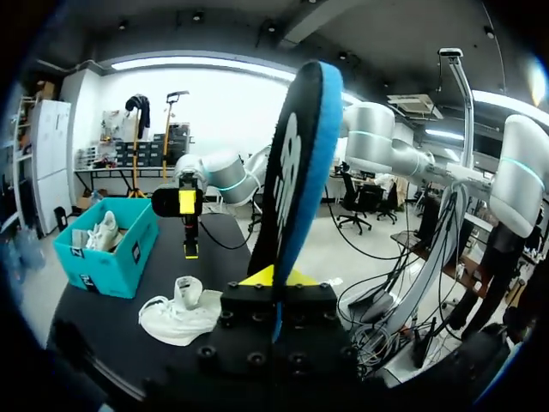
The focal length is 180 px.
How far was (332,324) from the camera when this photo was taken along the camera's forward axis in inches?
2.56

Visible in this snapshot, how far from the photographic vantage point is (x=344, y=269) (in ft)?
6.052

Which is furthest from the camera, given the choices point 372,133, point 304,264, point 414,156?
point 304,264

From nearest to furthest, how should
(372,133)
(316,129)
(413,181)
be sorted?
(316,129) → (372,133) → (413,181)

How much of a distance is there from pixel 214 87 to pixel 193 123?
0.764m

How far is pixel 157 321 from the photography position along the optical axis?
246 mm

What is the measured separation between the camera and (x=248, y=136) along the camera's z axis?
3.203 m

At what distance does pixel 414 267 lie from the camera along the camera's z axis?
1.886 m

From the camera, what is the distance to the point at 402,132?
4202 mm

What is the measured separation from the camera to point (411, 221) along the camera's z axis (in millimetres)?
3793

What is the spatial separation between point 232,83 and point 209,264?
334.7 cm

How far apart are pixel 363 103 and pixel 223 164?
15.67 inches

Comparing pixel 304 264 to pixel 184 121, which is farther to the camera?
pixel 184 121

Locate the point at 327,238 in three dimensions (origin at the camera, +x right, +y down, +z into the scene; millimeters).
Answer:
(712, 533, 2554)

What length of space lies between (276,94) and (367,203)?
2.712 m

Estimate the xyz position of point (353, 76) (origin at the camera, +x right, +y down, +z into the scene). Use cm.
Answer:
(172.7, -287.2, 316.4)

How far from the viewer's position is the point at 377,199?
2954mm

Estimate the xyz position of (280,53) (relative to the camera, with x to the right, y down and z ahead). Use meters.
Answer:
(0.042, -2.797, 2.570)

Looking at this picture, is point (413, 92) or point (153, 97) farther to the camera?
point (413, 92)

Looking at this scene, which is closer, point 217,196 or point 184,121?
point 184,121

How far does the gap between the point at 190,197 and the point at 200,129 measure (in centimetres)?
312.6

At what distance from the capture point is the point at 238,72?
2.747 metres

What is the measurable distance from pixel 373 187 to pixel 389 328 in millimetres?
2926
